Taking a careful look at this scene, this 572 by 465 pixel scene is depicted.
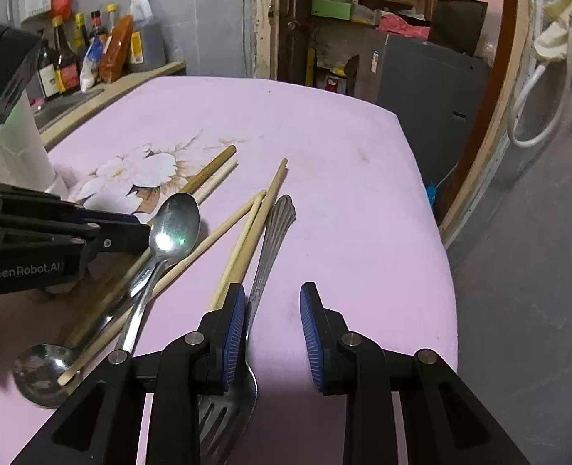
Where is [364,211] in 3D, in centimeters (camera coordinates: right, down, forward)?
(5.9, -1.5, 18.4)

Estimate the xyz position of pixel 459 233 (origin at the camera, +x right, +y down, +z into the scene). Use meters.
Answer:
(0.646, 0.007, 0.795)

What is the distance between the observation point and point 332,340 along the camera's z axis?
3.10 inches

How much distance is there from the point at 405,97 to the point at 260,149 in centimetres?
90.1

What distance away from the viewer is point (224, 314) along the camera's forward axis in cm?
9.2

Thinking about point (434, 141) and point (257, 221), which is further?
point (434, 141)

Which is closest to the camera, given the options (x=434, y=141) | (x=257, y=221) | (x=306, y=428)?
(x=306, y=428)

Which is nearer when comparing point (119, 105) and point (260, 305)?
point (260, 305)

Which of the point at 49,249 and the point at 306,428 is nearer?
the point at 49,249

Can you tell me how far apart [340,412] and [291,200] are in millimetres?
141

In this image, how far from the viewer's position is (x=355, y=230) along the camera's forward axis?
171 mm

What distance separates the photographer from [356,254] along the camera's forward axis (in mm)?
157

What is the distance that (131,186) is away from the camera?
0.19 m

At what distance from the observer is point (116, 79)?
0.48 metres

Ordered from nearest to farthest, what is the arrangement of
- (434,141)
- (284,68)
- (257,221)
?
(257,221), (284,68), (434,141)

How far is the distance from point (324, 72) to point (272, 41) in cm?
118.3

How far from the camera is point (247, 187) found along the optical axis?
19.7 cm

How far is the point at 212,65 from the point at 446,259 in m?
0.71

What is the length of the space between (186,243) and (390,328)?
0.417 ft

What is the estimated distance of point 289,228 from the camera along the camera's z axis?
0.17 metres

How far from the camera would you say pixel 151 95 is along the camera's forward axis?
340mm

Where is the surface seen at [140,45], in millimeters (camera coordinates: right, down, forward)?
(-363, -480, 443)

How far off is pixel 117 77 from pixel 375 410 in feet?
2.56
